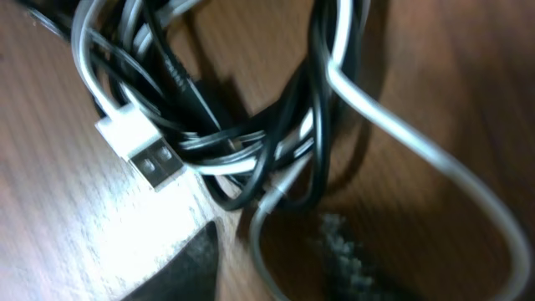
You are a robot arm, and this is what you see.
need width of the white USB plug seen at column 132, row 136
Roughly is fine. 14 millimeters
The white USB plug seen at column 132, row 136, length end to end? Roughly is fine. 28 millimeters
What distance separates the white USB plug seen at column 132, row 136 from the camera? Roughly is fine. 88 millimeters
